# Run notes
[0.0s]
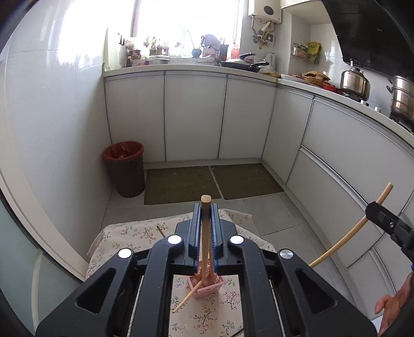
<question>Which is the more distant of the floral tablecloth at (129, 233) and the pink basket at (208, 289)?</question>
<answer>floral tablecloth</answer>
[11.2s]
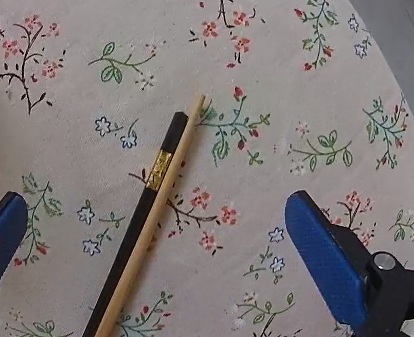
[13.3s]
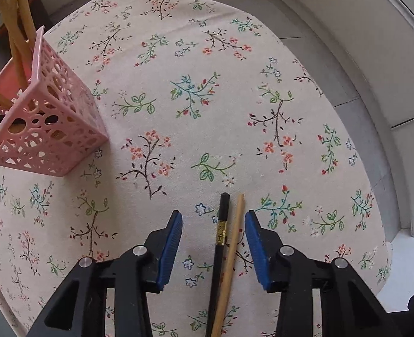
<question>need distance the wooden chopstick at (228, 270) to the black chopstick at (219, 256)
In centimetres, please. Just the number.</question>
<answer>1.4</answer>
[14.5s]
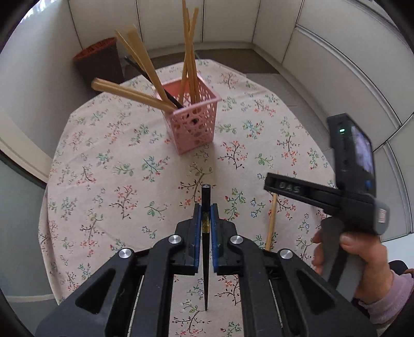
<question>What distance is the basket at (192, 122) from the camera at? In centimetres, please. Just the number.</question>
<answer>21.7</answer>
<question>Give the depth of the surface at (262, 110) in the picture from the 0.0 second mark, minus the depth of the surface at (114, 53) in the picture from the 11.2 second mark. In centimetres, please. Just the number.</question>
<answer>95.0</answer>
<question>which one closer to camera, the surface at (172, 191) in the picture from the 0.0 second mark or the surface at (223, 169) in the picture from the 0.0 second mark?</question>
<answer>surface at (172, 191) in the picture from the 0.0 second mark</answer>
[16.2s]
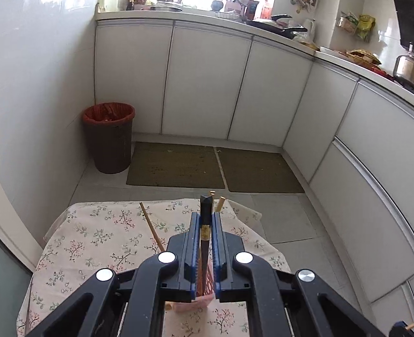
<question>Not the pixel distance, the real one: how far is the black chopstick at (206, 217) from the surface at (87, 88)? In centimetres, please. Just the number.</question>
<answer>102.9</answer>
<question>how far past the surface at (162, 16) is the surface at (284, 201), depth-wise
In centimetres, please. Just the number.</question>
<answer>29.6</answer>
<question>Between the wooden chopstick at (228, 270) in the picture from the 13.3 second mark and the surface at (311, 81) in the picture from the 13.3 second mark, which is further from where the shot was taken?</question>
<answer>surface at (311, 81) in the picture from the 13.3 second mark</answer>
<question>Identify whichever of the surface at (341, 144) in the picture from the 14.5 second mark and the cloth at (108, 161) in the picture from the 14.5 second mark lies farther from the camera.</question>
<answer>cloth at (108, 161) in the picture from the 14.5 second mark</answer>
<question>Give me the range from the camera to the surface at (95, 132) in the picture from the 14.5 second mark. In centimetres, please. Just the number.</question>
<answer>29.0</answer>
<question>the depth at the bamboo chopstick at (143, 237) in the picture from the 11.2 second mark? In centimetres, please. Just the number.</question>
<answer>16.1</answer>
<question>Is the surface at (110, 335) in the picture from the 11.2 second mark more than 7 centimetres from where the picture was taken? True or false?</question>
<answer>True.</answer>
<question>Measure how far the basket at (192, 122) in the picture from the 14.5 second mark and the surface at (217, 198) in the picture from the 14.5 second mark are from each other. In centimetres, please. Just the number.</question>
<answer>11.9</answer>
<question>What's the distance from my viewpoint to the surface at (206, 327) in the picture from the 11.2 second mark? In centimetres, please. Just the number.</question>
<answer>17.6</answer>
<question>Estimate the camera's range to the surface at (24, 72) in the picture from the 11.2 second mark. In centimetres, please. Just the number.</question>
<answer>14.7</answer>
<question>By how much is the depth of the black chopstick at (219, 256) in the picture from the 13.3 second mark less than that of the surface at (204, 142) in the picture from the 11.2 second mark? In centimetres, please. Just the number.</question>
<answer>2.9</answer>
